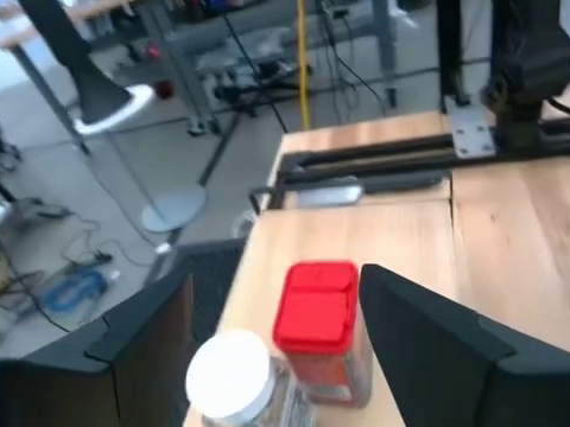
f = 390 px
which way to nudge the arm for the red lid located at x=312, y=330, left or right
right
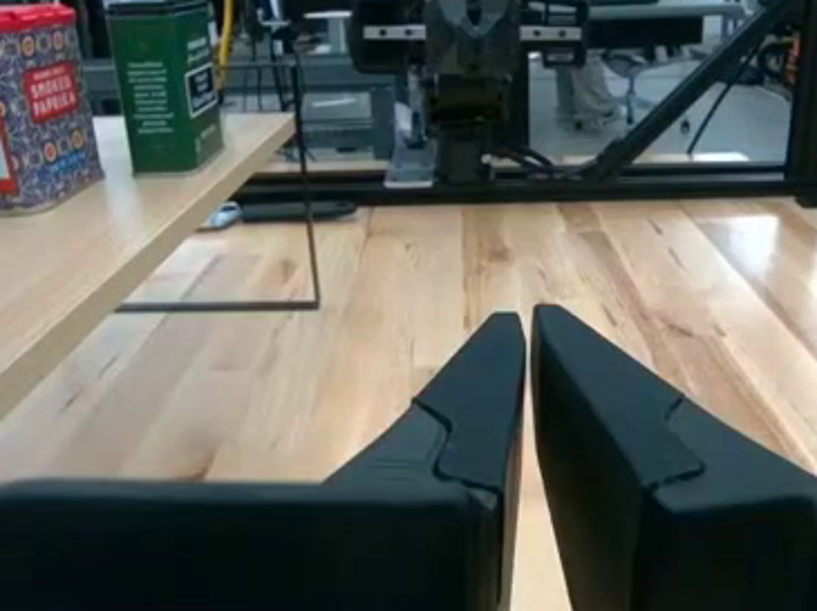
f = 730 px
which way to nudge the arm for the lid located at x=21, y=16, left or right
left
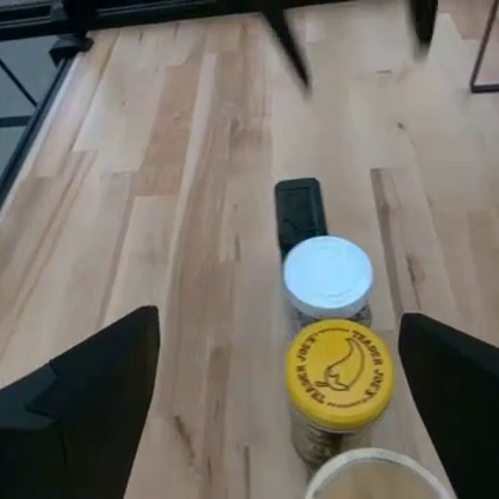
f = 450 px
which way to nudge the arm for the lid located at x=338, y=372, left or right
right
